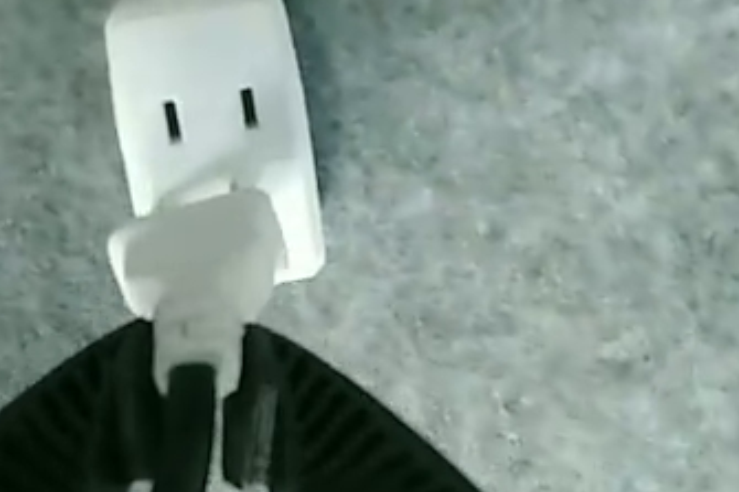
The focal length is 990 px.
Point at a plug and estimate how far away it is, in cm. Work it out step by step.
Pixel: (206, 71)
Endpoints: (118, 127), (303, 100)
Span in the image = √((303 − 118)² + (127 − 100)²) = 187 px
True span ≈ 2.8 cm
Depth = focal length × true span ÷ span in the image = 990 × 2.8 ÷ 187 = 14.8 cm
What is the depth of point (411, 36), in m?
0.166
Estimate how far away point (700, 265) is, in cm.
18.3
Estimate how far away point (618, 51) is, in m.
0.169
